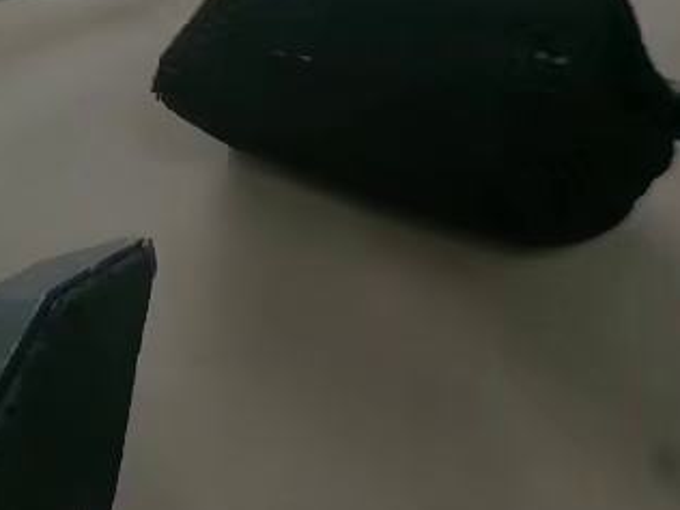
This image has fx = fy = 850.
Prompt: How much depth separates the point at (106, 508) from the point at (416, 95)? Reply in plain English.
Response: My estimate is 106 mm.

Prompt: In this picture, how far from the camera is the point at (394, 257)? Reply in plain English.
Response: Close to 203 mm.

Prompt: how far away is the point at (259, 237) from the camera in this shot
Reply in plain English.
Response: Depth: 198 mm.

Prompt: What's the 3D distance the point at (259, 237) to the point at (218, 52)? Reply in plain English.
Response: About 44 mm.

